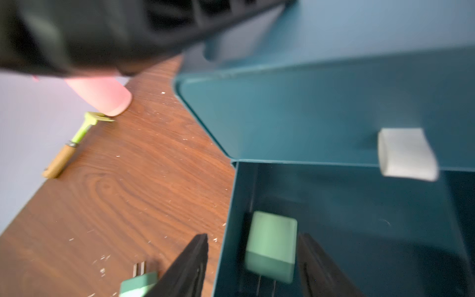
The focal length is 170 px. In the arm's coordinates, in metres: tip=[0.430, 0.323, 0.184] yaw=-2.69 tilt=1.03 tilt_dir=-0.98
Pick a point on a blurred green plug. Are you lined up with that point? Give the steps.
Blurred green plug: at (271, 244)
Where the gripper would land if it went straight down: (258, 248)
Offset right in the picture ~ 0.010 m
Offset up in the picture ~ 0.003 m
Picture right, in the arm's axes = (cos(yaw), sin(yaw)) = (cos(-2.69), sin(-2.69)) = (-0.900, -0.436)
Picture up, in the arm's axes = (-sin(yaw), cos(yaw)) = (0.436, -0.900)
Move = offset right * picture right + offset up * picture up = 0.010 * (-0.900, -0.436) + 0.003 * (0.436, -0.900) = (-0.008, -0.007) m
Goal = tip + move = (0.430, 0.323) + (-0.008, -0.007) = (0.422, 0.316) m
Distance to move = sqrt((-0.008)**2 + (-0.007)**2) = 0.011 m
Lined up (within 0.02 m)? 0.011 < 0.02, so yes
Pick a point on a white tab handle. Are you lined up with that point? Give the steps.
White tab handle: at (405, 153)
Where the gripper would land if it went straight down: (258, 248)
Offset right in the picture ~ 0.073 m
Offset up in the picture ~ 0.027 m
Picture right, in the arm's axes = (cos(yaw), sin(yaw)) = (cos(-2.69), sin(-2.69)) = (-0.900, -0.436)
Picture up, in the arm's axes = (-sin(yaw), cos(yaw)) = (0.436, -0.900)
Move = offset right * picture right + offset up * picture up = 0.073 * (-0.900, -0.436) + 0.027 * (0.436, -0.900) = (-0.054, -0.056) m
Goal = tip + move = (0.430, 0.323) + (-0.054, -0.056) = (0.376, 0.267) m
Distance to move = sqrt((-0.054)**2 + (-0.056)**2) = 0.078 m
Lined up (within 0.02 m)? 0.078 >= 0.02, so no
